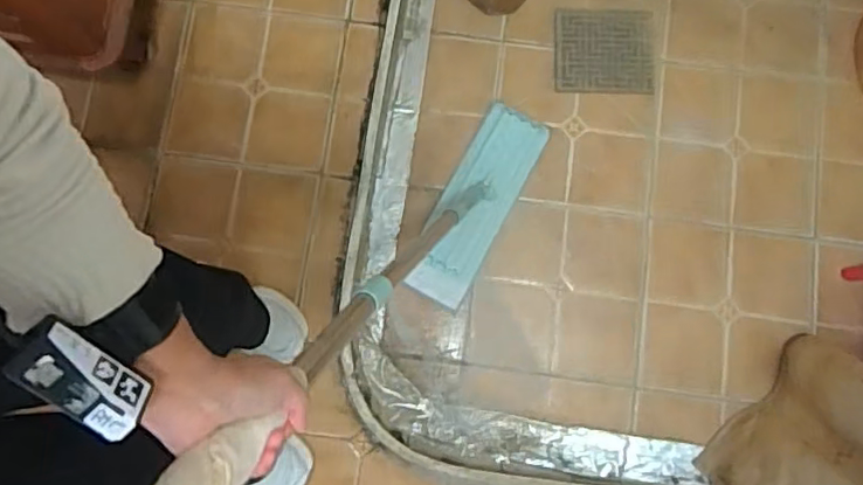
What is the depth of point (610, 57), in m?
1.252
